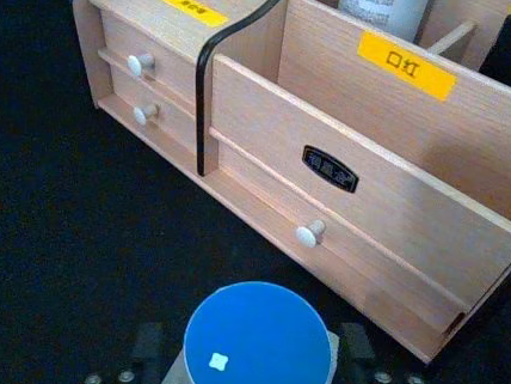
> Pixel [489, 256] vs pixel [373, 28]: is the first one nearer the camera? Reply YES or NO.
YES
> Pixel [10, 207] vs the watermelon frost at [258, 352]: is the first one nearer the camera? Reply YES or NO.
NO
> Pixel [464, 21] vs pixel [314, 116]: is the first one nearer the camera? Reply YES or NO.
NO
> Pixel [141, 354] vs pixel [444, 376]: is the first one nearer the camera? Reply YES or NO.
YES
